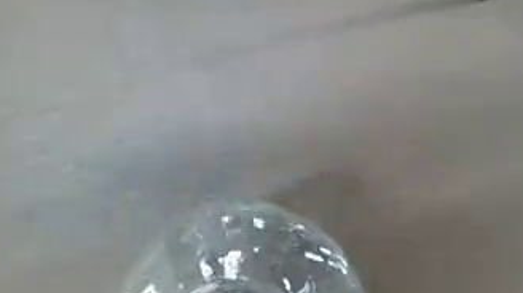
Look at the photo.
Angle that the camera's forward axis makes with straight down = 3 deg
